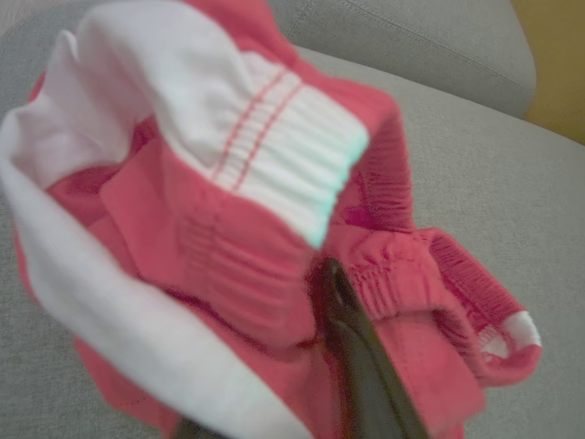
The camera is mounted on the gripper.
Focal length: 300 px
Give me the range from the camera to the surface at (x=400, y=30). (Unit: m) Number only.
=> 0.470
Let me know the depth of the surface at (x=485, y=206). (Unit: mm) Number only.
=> 342
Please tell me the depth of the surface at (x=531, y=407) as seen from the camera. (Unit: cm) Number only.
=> 27.4
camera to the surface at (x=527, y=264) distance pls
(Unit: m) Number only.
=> 0.342
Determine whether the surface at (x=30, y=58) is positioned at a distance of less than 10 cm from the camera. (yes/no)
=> no
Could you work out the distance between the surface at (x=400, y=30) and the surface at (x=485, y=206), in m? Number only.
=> 0.313
